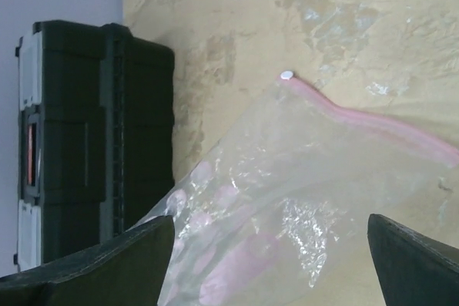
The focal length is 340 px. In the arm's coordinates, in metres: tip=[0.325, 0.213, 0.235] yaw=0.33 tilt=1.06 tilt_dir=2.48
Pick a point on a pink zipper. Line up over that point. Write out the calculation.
Pink zipper: at (436, 148)
Where the gripper would land: (438, 191)
Offset right in the picture ~ 0.000 m
Offset up in the picture ~ 0.039 m
Picture right, in the arm's axes = (cos(yaw), sin(yaw)) = (cos(0.33), sin(0.33)) = (0.946, 0.324)
Picture up, in the arm's axes = (-sin(yaw), cos(yaw)) = (-0.324, 0.946)
Move = offset right * picture right + offset up * picture up = 0.000 * (0.946, 0.324) + 0.039 * (-0.324, 0.946) = (-0.013, 0.037) m
Goal = tip + move = (0.325, 0.213) + (-0.013, 0.037) = (0.312, 0.250) m
Distance to move = sqrt((-0.013)**2 + 0.037**2) = 0.039 m
Already lined up (within 0.02 m)? 0.039 >= 0.02, so no
